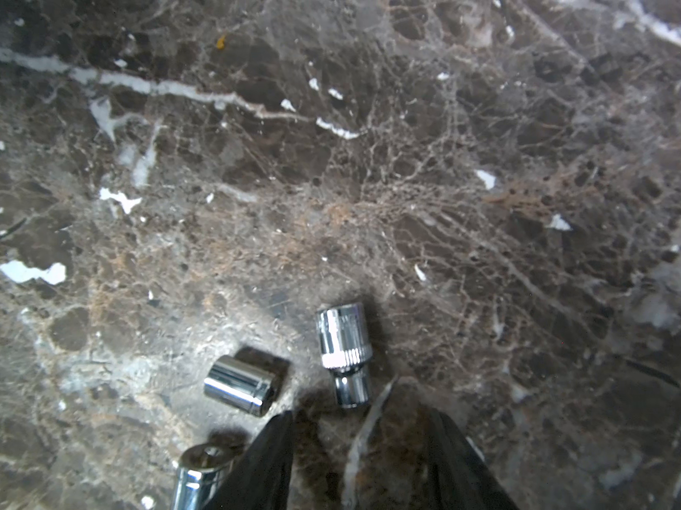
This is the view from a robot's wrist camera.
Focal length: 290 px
offset to the stubby chrome steel socket, gripper frame: Left by 0.4 cm, up by 2.4 cm, forward by 0.7 cm
